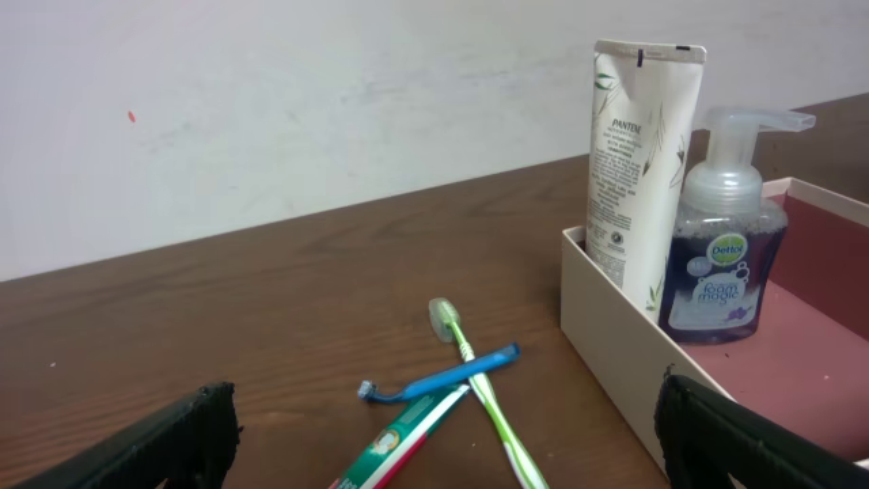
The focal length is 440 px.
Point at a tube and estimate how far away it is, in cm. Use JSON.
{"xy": [646, 74], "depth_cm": 22.3}
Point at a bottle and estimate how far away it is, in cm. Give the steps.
Pixel: (731, 223)
Edge pixels: (698, 342), (760, 110)
Size in the image = √((760 − 698)² + (342 − 110)²) = 240 px
Actual size ≈ 16.2 cm
Distance = focal length × actual size ÷ size in the image = 440 × 16.2 ÷ 240 = 29.7 cm
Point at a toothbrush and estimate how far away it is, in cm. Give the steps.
Pixel: (503, 357)
Edge pixels: (360, 397), (516, 357)
Size in the image = √((516 − 360)² + (397 − 357)²) = 161 px
Actual size ≈ 11.7 cm
Distance = focal length × actual size ÷ size in the image = 440 × 11.7 ÷ 161 = 32.0 cm
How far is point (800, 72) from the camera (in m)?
0.689
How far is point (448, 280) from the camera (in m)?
0.441
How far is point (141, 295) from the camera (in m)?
0.493
